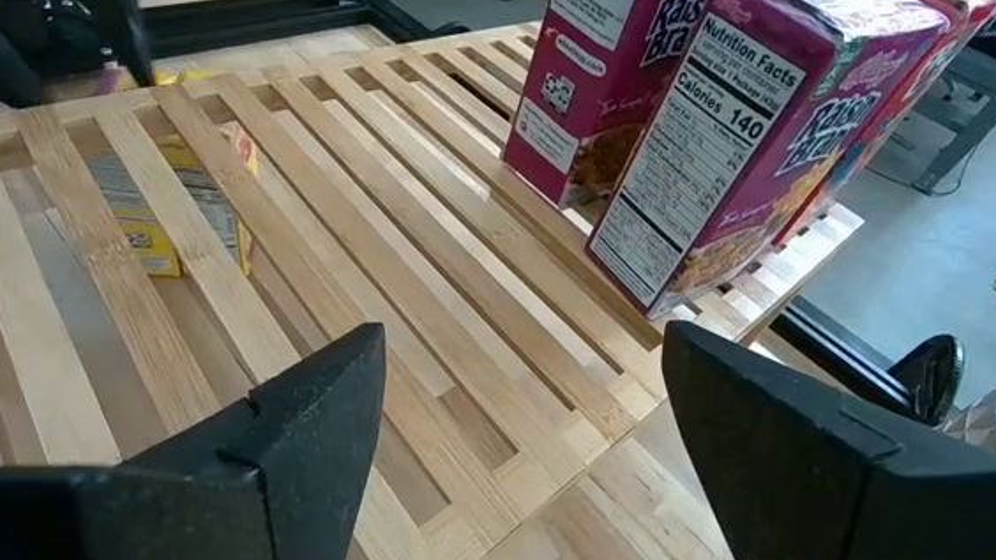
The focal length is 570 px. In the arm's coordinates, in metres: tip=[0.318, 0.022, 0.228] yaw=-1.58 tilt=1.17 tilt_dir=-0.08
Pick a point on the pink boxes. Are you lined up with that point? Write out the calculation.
Pink boxes: at (731, 96)
Spot straight below the gripper: (468, 507)
Gap right in the image ≈ 0.065 m
Gap up in the image ≈ 0.090 m
Image right, in the arm's axes = (cos(yaw), sin(yaw)) = (cos(-1.58), sin(-1.58)) = (-0.009, -1.000)
Image up, in the arm's axes = (-sin(yaw), cos(yaw)) = (1.000, -0.009)
Move = gap right * image right + gap up * image up = 0.065 * (-0.009, -1.000) + 0.090 * (1.000, -0.009) = (0.089, -0.066) m
New position = tip + move = (0.318, 0.022) + (0.089, -0.066) = (0.407, -0.044) m
Length of the move = sqrt(0.089^2 + (-0.066)^2) = 0.111 m
Lined up (within 0.02 m)? 0.111 >= 0.02, so no
